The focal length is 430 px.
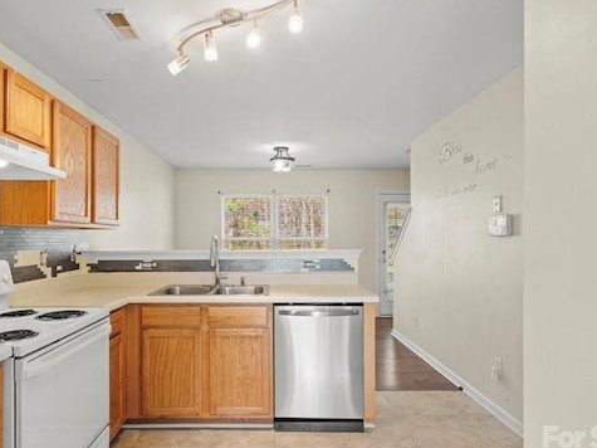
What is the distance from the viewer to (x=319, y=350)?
2832mm

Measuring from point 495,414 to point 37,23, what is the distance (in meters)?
3.74

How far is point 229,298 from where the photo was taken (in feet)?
9.24

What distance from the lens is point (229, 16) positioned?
2.13m

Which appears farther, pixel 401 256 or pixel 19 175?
pixel 401 256

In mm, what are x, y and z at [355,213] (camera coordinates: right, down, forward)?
(920, -172, 7184)

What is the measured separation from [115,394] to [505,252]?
8.91 ft

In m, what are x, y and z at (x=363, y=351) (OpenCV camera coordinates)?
(0.42, 0.84, 2.85)

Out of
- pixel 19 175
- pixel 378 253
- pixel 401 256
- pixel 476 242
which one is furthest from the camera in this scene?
pixel 378 253

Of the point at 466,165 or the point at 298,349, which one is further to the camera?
the point at 466,165

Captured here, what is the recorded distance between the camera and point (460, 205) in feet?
12.3

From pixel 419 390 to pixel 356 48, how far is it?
2695 millimetres

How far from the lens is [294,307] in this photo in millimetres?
2836

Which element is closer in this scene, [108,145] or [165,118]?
[108,145]

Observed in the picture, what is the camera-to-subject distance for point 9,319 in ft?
6.87

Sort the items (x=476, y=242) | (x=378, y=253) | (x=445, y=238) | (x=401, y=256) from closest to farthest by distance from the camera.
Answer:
(x=476, y=242), (x=445, y=238), (x=401, y=256), (x=378, y=253)

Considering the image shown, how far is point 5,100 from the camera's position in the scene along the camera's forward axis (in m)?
1.97

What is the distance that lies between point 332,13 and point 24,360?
2.07 meters

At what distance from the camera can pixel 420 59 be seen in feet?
9.10

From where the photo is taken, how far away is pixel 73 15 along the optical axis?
6.91 ft

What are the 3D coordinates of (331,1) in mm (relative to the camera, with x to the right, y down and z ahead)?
(151, -1051, 2072)

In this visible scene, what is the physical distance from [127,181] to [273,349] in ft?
9.03

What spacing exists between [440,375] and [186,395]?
7.72 feet
